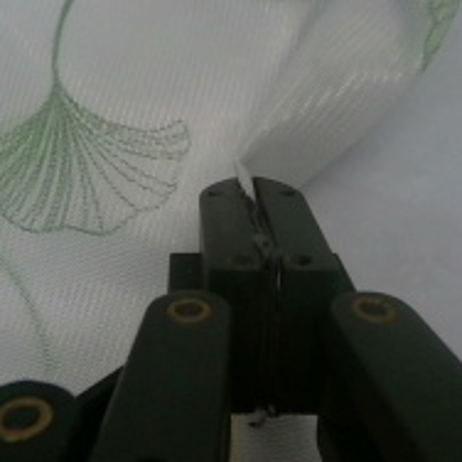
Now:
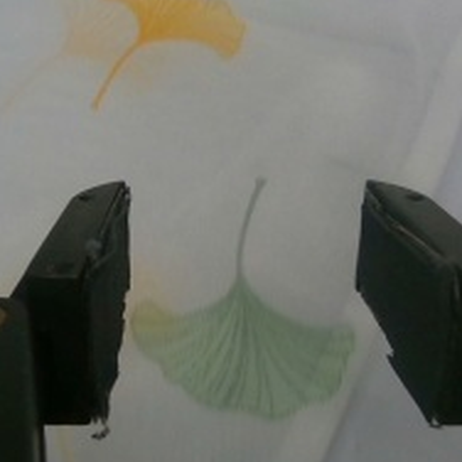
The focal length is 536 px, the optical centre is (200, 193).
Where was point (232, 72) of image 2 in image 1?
out of view
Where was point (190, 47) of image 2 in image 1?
out of view
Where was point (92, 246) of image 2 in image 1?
on the gripper
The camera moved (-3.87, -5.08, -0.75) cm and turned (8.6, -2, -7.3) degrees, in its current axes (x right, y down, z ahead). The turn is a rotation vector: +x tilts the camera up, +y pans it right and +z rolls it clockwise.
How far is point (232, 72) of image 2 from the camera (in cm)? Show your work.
In image 1: out of view, so can't triangulate
Depth ≈ 17.5 cm
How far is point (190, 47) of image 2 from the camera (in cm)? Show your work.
In image 1: out of view, so can't triangulate
Depth ≈ 18.0 cm
